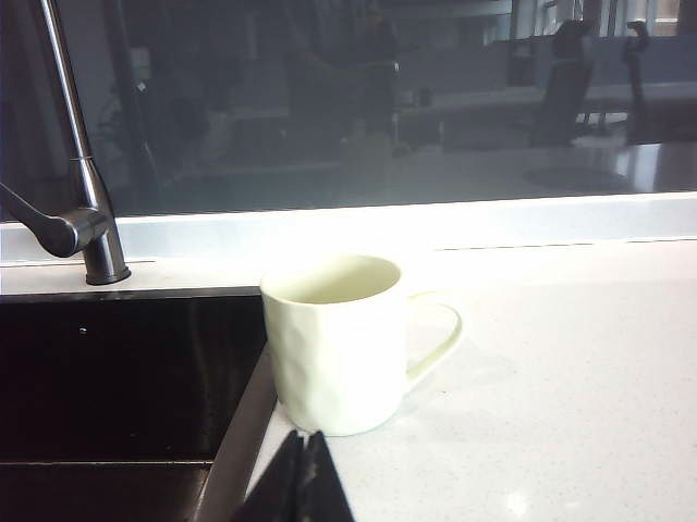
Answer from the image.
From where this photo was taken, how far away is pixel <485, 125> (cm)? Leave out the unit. 58.8
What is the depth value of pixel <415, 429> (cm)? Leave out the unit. 30.6
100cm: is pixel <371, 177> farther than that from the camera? no
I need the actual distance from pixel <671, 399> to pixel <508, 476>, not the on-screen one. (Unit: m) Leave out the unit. 0.134
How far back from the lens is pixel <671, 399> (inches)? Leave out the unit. 12.5
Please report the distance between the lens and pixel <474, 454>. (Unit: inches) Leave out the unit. 11.2
